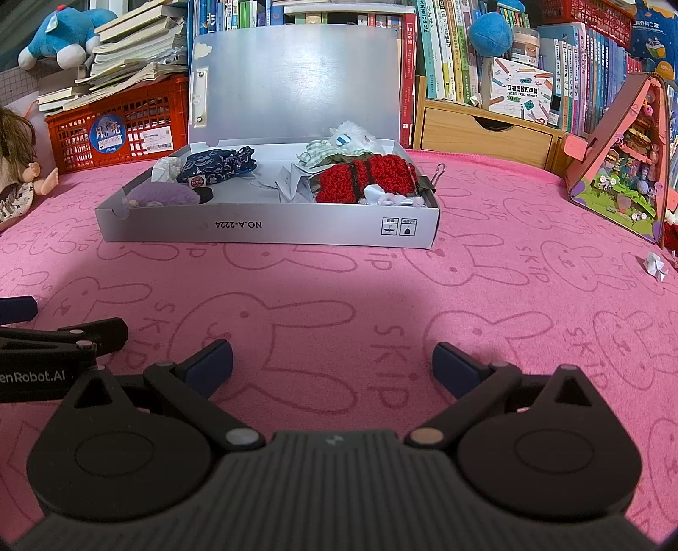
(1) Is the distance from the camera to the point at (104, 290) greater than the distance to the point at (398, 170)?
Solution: no
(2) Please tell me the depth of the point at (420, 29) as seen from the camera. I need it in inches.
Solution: 15.0in
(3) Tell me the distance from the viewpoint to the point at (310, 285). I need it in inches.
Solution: 8.0in
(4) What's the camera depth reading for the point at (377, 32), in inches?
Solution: 14.9in
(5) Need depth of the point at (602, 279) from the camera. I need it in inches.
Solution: 8.6in
